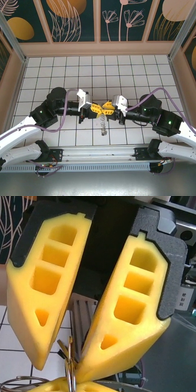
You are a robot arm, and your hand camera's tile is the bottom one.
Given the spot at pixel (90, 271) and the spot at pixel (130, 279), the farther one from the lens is the spot at pixel (90, 271).
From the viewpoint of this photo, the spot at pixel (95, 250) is 0.134m away.
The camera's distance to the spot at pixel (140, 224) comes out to 0.105m.
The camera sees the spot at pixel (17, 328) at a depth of 0.086m.
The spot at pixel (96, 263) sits 0.141m from the camera.
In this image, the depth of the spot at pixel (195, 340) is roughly 0.692m.
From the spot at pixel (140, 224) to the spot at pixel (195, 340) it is 0.668m.
